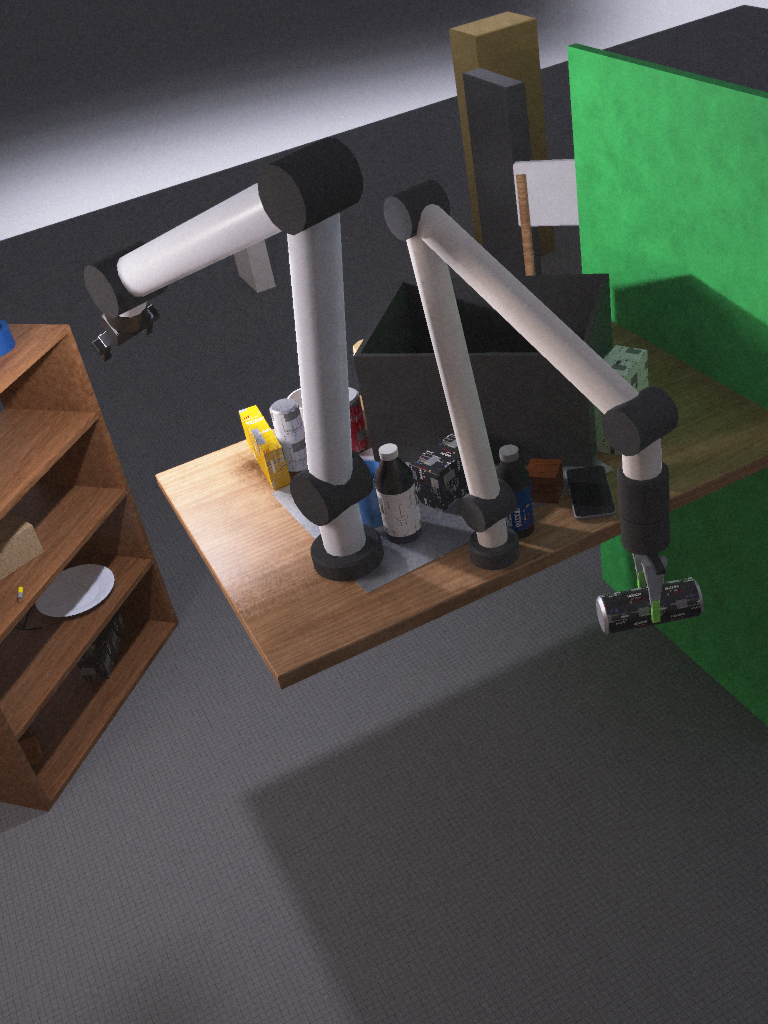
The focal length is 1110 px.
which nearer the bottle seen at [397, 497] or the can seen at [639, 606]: the can
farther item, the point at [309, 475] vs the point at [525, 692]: the point at [525, 692]
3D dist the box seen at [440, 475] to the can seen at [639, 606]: 0.49 meters
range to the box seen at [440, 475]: 1.84 meters
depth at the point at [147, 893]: 2.31 meters
